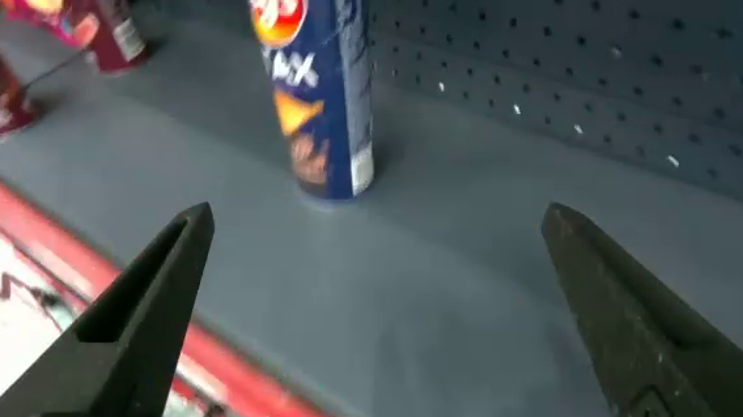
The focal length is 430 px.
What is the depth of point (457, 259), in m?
0.310
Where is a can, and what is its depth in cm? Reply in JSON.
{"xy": [310, 30], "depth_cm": 22.2}
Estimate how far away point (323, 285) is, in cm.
30.1
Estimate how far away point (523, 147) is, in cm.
37.7
